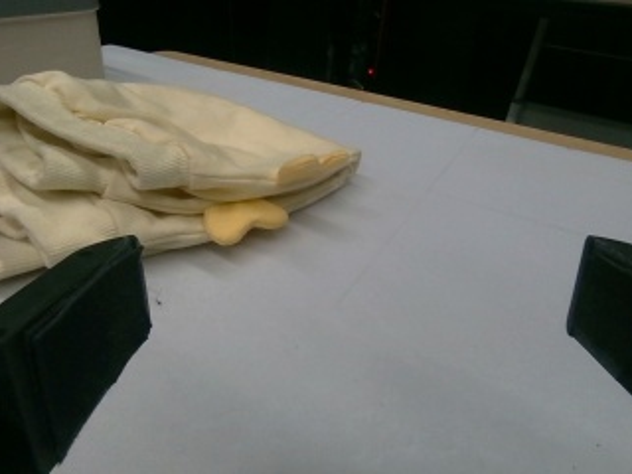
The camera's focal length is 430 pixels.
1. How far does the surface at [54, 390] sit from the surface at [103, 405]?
Around 4.1 in, point to point.
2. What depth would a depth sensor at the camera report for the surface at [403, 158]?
It's roughly 13.3 in from the lens.
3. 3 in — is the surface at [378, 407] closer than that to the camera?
no
